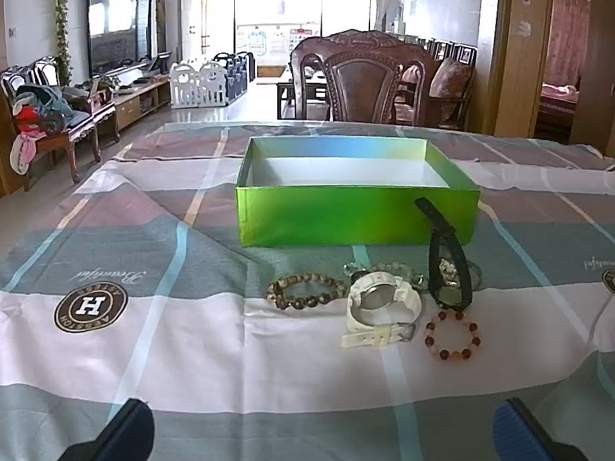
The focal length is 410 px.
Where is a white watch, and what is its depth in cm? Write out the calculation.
Location: (372, 291)
Endpoints: (347, 309), (421, 309)
Apparent size = 421 - 347 = 74 px
Physical size ≈ 6.5 cm
Distance = focal length * physical size / apparent size = 410 * 6.5 / 74 = 36.0 cm
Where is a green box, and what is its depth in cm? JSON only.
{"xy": [301, 188], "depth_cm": 42.4}
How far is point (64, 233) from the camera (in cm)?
48.4
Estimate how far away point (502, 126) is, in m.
2.268
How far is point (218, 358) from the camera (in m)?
0.321
